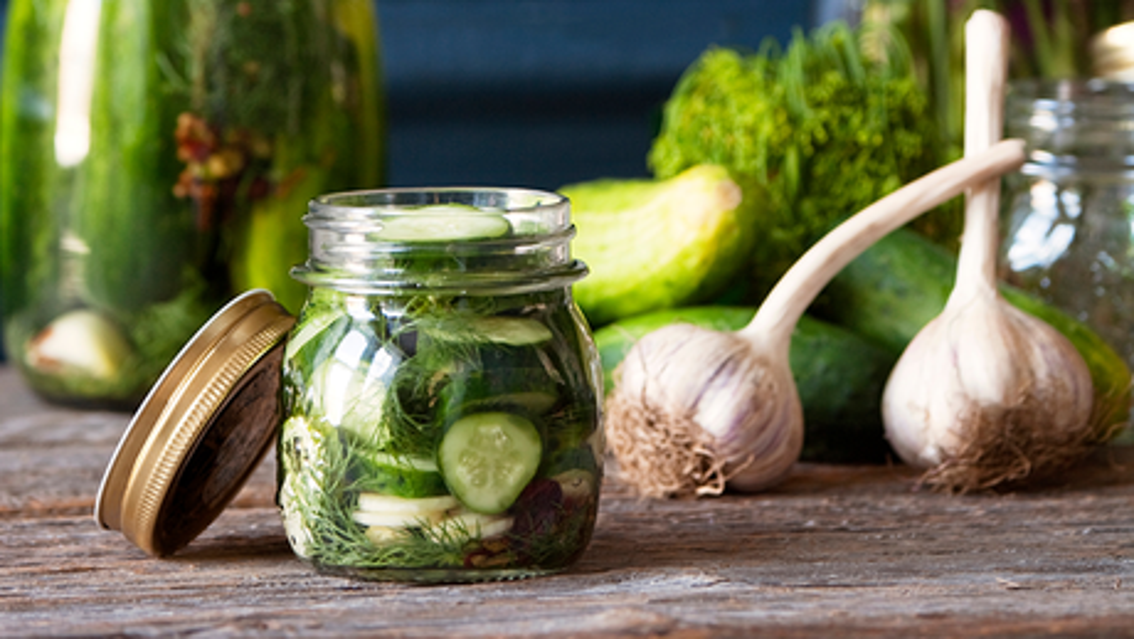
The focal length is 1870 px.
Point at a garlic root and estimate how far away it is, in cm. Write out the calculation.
Location: (982, 341)
Edge pixels: (982, 11), (987, 484)
Size in the image = sqrt((987 - 982)**2 + (484 - 11)**2) = 473 px
True size ~ 14.3 cm
Depth = focal length * true size / size in the image = 1870 * 14.3 / 473 = 56.5 cm
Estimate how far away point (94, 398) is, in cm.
68.4
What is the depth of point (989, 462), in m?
0.567
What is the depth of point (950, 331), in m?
0.571
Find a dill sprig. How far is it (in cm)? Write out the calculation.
Location: (804, 134)
Edge pixels: (661, 131), (935, 136)
Size in the image = sqrt((935 - 661)**2 + (136 - 131)**2) = 274 px
True size ~ 10.2 cm
Depth = focal length * true size / size in the image = 1870 * 10.2 / 274 = 69.6 cm
